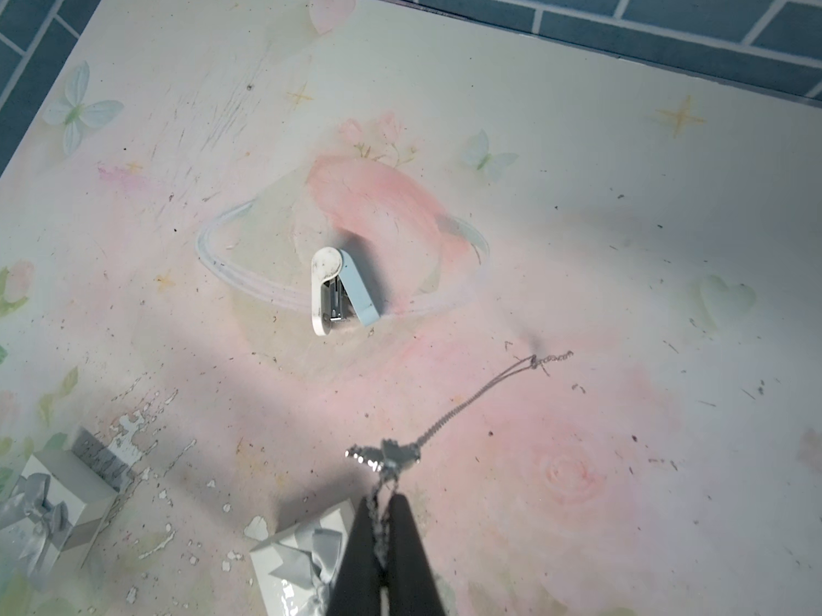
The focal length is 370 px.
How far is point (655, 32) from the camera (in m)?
0.30
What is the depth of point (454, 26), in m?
0.35
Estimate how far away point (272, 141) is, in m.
0.37
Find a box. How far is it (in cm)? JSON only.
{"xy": [54, 510], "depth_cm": 30.1}
